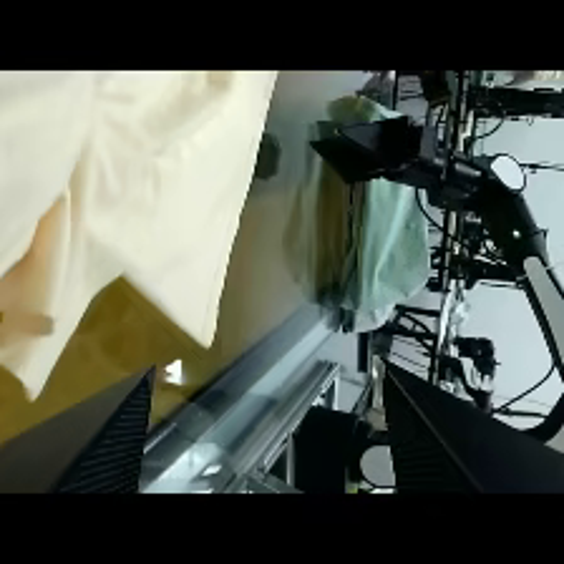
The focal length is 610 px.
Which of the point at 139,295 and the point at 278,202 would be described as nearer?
the point at 139,295

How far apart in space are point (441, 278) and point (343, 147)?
6.879 ft

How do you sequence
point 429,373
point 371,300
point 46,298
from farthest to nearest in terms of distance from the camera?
point 429,373
point 371,300
point 46,298

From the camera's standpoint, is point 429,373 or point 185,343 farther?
point 429,373

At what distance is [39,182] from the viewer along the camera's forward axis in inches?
13.01

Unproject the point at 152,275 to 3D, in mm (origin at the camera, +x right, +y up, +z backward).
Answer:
(-81, 12, -446)

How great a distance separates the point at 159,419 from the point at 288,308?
0.33 m

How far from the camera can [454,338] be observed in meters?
3.22

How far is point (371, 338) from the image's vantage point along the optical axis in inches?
50.03

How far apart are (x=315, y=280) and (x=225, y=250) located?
381mm

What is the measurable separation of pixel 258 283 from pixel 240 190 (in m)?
0.17

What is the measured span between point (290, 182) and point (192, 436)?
356 millimetres

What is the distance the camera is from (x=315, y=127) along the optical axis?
83.7 centimetres

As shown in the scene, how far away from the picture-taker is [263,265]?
711 mm

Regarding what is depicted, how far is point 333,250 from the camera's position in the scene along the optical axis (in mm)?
964

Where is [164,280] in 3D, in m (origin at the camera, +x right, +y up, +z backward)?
(-0.074, 0.008, -0.461)

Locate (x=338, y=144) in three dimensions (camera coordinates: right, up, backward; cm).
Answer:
(8.6, 16.8, -68.9)

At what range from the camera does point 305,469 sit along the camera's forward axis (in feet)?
2.64

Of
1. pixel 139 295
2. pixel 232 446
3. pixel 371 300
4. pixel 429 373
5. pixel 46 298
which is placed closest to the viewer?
pixel 46 298

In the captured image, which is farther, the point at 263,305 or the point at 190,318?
the point at 263,305

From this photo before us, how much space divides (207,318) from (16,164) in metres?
0.26

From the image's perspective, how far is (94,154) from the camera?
0.37 meters

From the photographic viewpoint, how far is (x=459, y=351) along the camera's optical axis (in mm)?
3187
